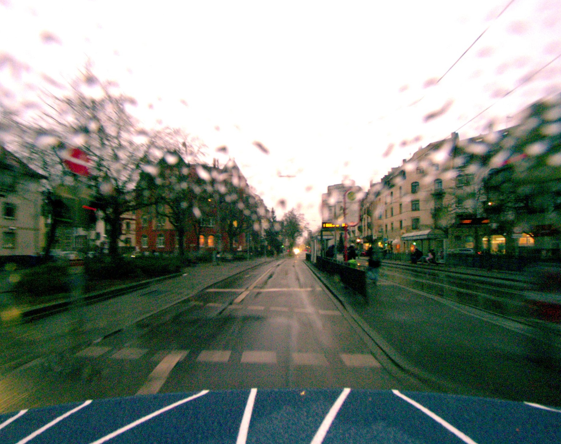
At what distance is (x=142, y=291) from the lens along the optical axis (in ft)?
34.3

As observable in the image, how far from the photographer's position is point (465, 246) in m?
50.0

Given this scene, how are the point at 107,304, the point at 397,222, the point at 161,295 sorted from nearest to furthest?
the point at 107,304, the point at 161,295, the point at 397,222

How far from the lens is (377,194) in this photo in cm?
7724

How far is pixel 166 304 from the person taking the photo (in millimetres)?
8501

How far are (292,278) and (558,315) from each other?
14.1 metres

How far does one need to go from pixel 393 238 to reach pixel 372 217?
17.8 metres

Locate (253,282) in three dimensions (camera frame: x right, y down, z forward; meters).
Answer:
(-1.48, 3.18, 13.99)

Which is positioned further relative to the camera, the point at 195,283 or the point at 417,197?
the point at 417,197

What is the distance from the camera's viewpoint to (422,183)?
5521 cm

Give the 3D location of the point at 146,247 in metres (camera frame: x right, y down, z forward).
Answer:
(-26.07, 4.83, 50.50)

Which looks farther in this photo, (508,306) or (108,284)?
(108,284)

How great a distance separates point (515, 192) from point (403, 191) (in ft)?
193

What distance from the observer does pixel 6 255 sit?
25473 mm

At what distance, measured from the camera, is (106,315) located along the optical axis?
6.89 metres

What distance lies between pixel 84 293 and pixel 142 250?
46211mm

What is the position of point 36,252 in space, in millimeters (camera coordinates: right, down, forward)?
(-28080, 3409, 28728)

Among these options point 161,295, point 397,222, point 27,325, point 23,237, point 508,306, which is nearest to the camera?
point 508,306

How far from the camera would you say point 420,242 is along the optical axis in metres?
24.7

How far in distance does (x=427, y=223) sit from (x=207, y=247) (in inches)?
1633

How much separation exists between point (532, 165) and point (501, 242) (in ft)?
192

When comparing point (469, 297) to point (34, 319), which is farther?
point (469, 297)

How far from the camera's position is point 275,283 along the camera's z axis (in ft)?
47.7
